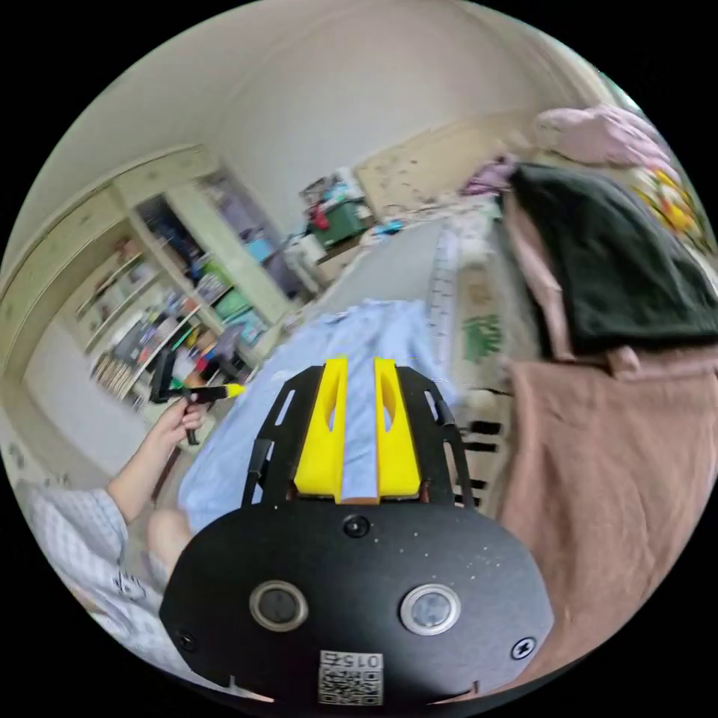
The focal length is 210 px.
[request] When you look at this photo, can you tell me which of the two, pixel (366, 235) or pixel (307, 356), is positioned farther away from the camera that took it? Answer in a sentence.
[reply] Of pixel (366, 235) and pixel (307, 356), the one with the larger depth is pixel (366, 235).
[request] How far is pixel (368, 484) from me, looking through this camera in m? Answer in a sentence.
[reply] Pixel (368, 484) is at a depth of 0.224 m.
[request] Estimate the real-world distance between pixel (244, 253) and pixel (418, 431). In m, please. Answer in a sentence.
[reply] The vector from pixel (244, 253) to pixel (418, 431) has a length of 2.492 m.
[request] Pixel (199, 516) is further than pixel (519, 223) by how much in m? Answer in a sentence.
[reply] Pixel (199, 516) sits deeper in the scene than pixel (519, 223), by 0.088 m.
[request] Which one is more distant from the lens: pixel (418, 431) or pixel (244, 253)? Answer in a sentence.
[reply] Between pixel (244, 253) and pixel (418, 431), the one that lies farther from the camera is pixel (244, 253).
[request] Please compute the straight-line distance between pixel (199, 516) and pixel (368, 484). In m, please. Answer in a sentence.
[reply] The actual distance between pixel (199, 516) and pixel (368, 484) is close to 0.407 m.
